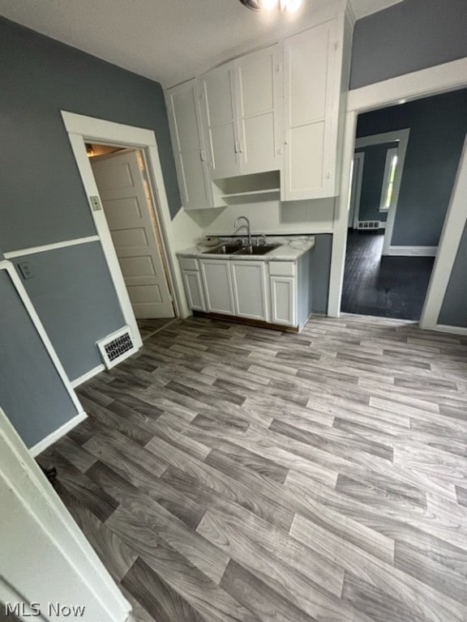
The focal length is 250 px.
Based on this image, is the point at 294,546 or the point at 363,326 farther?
the point at 363,326

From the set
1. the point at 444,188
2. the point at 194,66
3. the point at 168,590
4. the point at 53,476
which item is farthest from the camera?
the point at 444,188

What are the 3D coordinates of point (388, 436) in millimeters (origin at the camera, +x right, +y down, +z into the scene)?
(949, 771, 1539)

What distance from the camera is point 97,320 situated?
240cm

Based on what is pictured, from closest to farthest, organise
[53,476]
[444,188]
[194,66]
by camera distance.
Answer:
[53,476] < [194,66] < [444,188]

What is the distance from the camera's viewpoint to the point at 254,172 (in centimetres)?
252

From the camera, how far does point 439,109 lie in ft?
13.1

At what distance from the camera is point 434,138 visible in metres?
4.15

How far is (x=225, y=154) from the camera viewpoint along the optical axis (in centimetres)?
258

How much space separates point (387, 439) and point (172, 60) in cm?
348

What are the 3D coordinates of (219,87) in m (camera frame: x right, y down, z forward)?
(-0.13, -2.11, 2.38)

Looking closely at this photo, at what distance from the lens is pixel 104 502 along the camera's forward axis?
1364 mm

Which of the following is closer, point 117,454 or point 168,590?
point 168,590

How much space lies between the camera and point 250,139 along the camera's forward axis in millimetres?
2410

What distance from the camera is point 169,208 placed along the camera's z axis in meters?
2.96

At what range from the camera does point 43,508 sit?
0.58m

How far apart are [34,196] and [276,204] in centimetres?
222

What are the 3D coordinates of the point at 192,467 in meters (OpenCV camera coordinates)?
(-0.24, 0.93, 1.49)

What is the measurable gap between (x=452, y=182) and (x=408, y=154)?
2.84ft

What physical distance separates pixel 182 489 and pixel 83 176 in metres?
2.47

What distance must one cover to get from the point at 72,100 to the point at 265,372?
8.94ft

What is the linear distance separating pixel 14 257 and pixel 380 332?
10.6 ft
